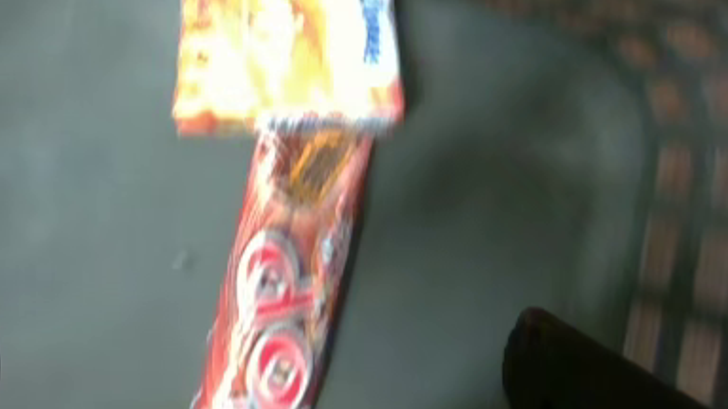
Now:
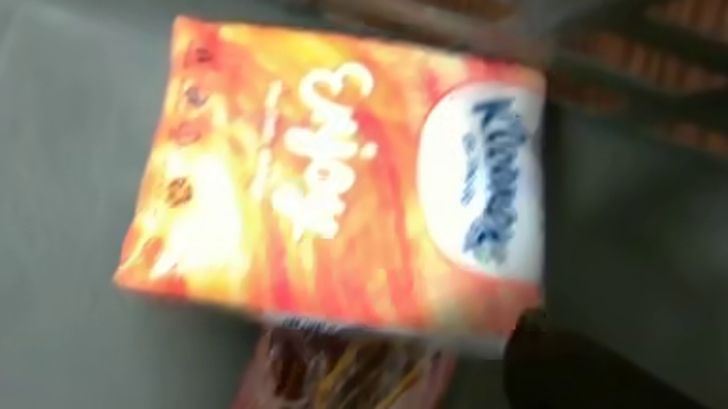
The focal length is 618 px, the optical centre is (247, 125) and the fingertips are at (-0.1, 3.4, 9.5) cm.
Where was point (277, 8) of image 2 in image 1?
out of view
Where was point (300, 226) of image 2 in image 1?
[269, 68]
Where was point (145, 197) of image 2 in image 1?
[182, 65]
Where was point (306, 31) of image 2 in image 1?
out of view
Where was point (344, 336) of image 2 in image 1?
[302, 132]
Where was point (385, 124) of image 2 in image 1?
[306, 9]
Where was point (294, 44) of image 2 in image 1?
out of view
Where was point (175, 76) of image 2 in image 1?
out of view
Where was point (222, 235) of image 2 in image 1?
[229, 76]
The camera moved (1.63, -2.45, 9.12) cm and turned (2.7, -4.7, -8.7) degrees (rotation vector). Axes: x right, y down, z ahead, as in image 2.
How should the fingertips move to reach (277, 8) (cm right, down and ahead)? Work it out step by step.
Same point in image 1: out of view, so can't triangulate
Depth by eye ≈ 12.9 cm
Right of the camera = (x - centre x) · depth / focal length = (277 - 247) · 12.9 / 618 = 0.6 cm
Down from the camera = (y - centre y) · depth / focal length = (8 - 125) · 12.9 / 618 = -2.4 cm
From the fingertips = (right, down, depth) - fingertips = (0.6, -2.4, 12.9) - (-0.1, 3.4, 9.5) = (0.7, -5.8, 3.4) cm
If I closed now, would that point be between the fingertips? no
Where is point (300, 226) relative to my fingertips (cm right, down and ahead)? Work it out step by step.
Same point in image 1: (269, 68)
Lens distortion: small
Corrected for the turn = (269, 68) rotated by (-2.7, 4.7, 8.7) degrees = (326, 105)
Disparity in y = 105 - 226 = -121 px
Pixels from centre = 105 - 125 = -20 px
Depth = (focal length · move down - pixels from centre · move ahead) / disparity = (618 · (-2.45) - (-20) · 9.12) / (-121) = (-1514.1 - (-182.4)) / (-121) = -1331.7 / (-121) = 11.0 cm
Right of the camera = (x - centre x) · depth / focal length = (300 - 247) · 11.0 / 618 = 0.9 cm
Down from the camera = (y - centre y) · depth / focal length = (226 - 125) · 11.0 / 618 = 1.8 cm
From the fingertips = (right, down, depth) - fingertips = (0.9, 1.8, 11.0) - (-0.1, 3.4, 9.5) = (1.0, -1.6, 1.5) cm
If I closed now, would that point be between the fingertips? no
